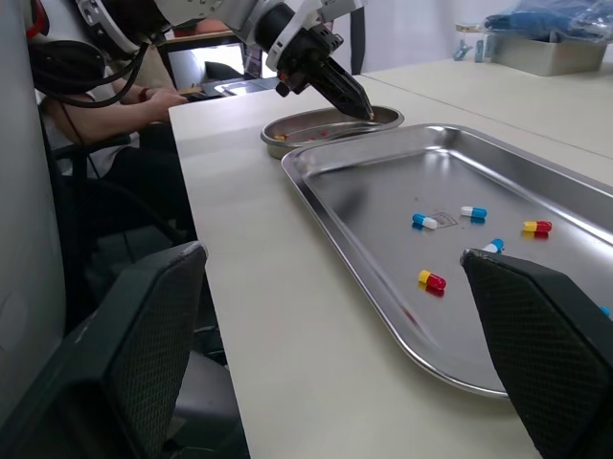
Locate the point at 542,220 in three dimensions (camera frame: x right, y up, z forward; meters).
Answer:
(0.189, 0.010, 0.287)

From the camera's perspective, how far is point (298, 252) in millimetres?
284

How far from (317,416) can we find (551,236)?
0.22 meters

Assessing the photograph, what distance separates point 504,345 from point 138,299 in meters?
0.08

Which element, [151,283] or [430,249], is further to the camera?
[430,249]

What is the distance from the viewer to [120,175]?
3.263ft

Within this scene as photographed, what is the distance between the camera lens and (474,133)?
389 millimetres

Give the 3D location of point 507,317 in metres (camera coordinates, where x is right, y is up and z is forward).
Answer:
(0.046, -0.019, 0.081)

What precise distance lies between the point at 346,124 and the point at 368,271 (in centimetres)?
33.2

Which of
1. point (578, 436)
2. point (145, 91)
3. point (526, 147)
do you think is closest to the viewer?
point (578, 436)

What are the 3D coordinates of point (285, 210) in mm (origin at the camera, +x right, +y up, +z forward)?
(-15, 20, 340)

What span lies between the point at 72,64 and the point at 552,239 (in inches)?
17.23

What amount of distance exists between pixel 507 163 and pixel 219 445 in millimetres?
416

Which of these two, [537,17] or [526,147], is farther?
[537,17]

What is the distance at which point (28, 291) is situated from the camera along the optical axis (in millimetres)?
156

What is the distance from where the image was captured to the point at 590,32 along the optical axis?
559 mm

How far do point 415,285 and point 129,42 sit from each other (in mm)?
354

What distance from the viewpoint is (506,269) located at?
0.08 meters

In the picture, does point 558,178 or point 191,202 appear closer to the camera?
point 558,178

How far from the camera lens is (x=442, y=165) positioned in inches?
15.05

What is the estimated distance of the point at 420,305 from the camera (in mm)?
223

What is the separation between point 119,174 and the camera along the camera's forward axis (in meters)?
0.99

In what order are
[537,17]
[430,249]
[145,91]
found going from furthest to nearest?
[145,91] → [537,17] → [430,249]
